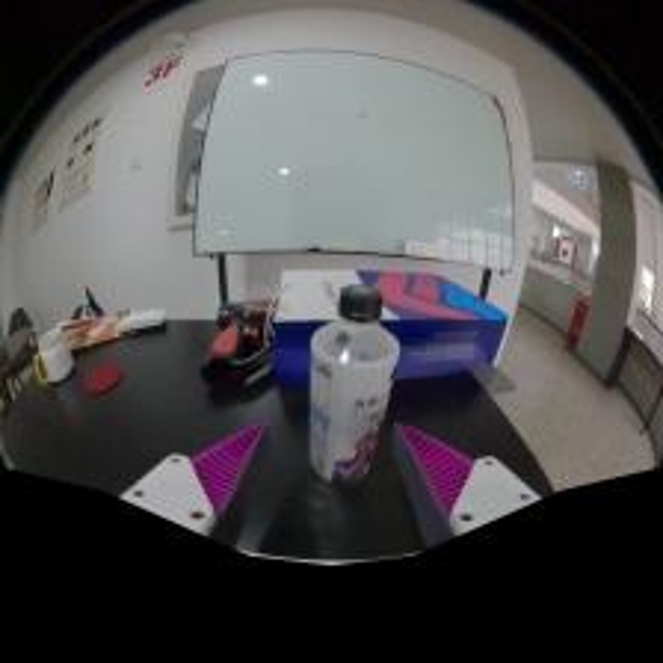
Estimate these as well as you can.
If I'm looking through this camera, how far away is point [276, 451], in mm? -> About 264 millimetres.
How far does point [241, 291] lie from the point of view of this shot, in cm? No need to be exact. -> 126 centimetres, roughly.
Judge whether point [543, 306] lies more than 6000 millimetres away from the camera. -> no
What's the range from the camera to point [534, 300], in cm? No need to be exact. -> Around 381 centimetres.
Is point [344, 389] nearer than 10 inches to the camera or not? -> yes
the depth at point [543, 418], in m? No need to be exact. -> Roughly 1.28 metres from the viewpoint.
